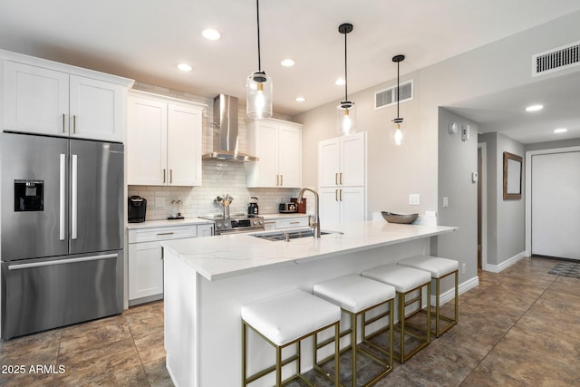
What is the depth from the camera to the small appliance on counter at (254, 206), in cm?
454.7
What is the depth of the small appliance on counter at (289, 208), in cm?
510.9
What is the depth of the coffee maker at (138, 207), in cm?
342.4
